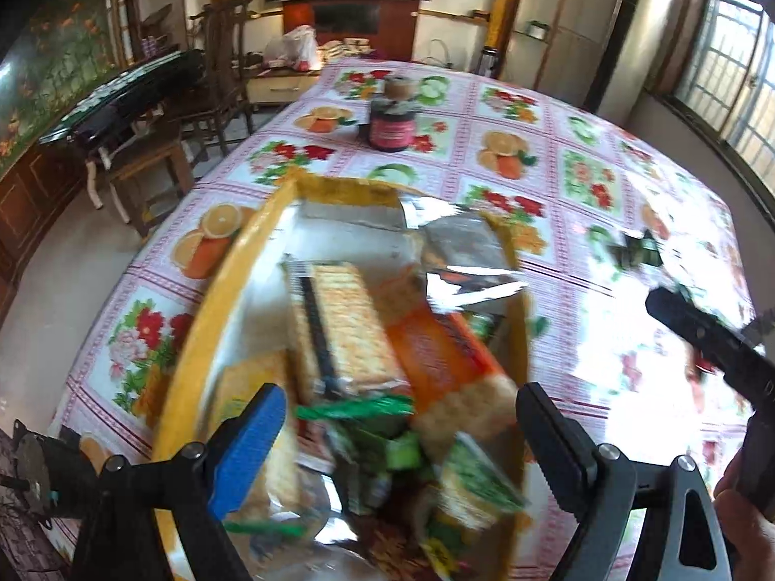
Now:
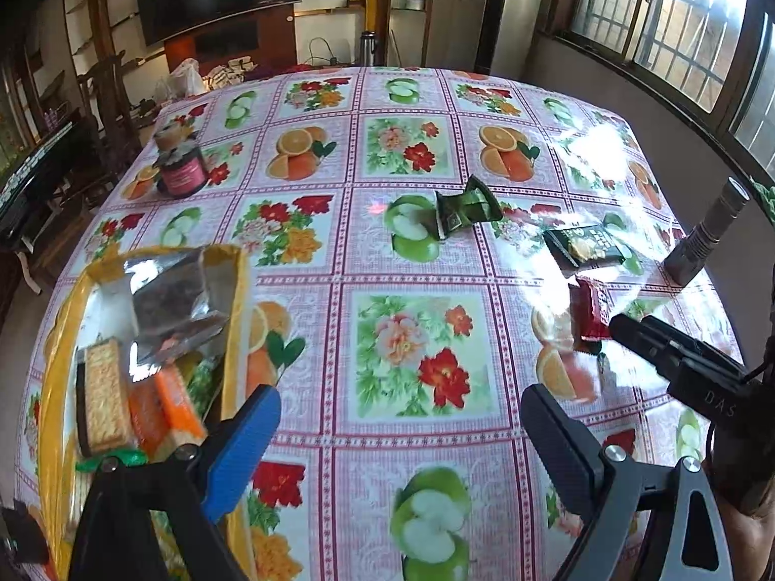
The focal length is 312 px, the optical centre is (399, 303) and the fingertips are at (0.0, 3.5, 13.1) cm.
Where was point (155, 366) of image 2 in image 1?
[457, 307]
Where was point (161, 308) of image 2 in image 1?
[463, 251]
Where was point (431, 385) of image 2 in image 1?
[628, 376]
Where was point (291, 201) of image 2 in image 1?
[509, 196]
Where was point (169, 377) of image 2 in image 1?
[462, 321]
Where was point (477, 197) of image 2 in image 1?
[651, 245]
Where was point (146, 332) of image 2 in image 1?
[454, 268]
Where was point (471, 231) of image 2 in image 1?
[640, 269]
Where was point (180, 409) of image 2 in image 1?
[489, 356]
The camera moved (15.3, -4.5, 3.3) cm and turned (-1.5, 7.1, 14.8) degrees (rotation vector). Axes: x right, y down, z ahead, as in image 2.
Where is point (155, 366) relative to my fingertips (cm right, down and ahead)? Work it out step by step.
In image 1: (457, 307)
Lens distortion: too large to triangulate
Depth ≈ 13.9 cm
Right of the camera ≈ -14.3 cm
Down from the camera ≈ 3.7 cm
Offset = (right, down, depth) − fingertips = (-14.3, 3.7, 13.9) − (0.0, 3.5, 13.1) = (-14.3, 0.2, 0.8) cm
Between the fingers? no
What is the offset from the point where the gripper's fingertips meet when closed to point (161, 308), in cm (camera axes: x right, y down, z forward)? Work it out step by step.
In image 1: (463, 251)
Lens distortion: too large to triangulate
Depth ≈ 15.0 cm
Right of the camera ≈ -14.6 cm
Down from the camera ≈ 0.3 cm
Offset = (right, down, depth) − fingertips = (-14.6, 0.3, 15.0) − (0.0, 3.5, 13.1) = (-14.6, -3.2, 1.9) cm
Between the fingers? no
